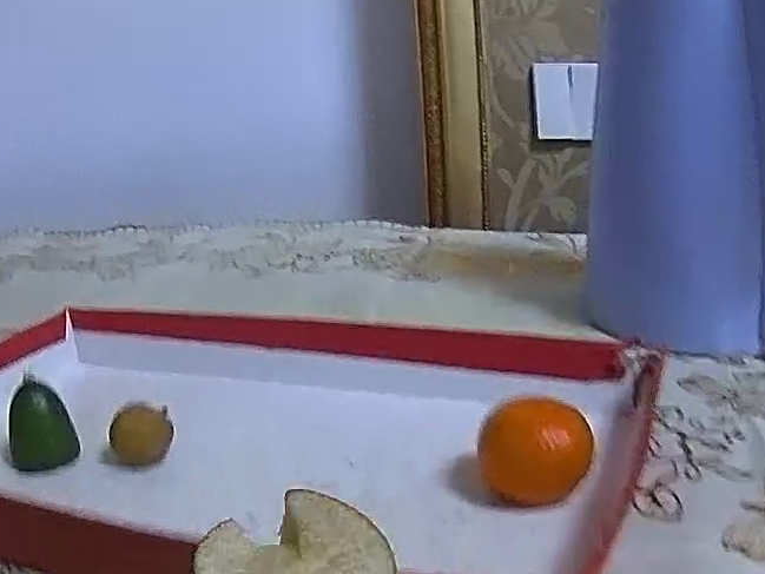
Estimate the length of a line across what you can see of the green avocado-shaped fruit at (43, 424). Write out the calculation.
Real size: about 3.7 cm
Endpoints: (43, 383), (43, 470)
Size in the image = 470 - 383 = 87 px
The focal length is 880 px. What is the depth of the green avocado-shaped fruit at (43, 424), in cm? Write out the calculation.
Depth = focal length * real size / size in the image = 880 * 3.7 / 87 = 37.4 cm
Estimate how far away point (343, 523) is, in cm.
13.3
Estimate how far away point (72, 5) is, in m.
1.04
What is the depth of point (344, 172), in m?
1.09
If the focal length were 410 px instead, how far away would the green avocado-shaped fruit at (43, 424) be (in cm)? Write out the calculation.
Depth = focal length * real size / size in the image = 410 * 3.7 / 87 = 17.4 cm
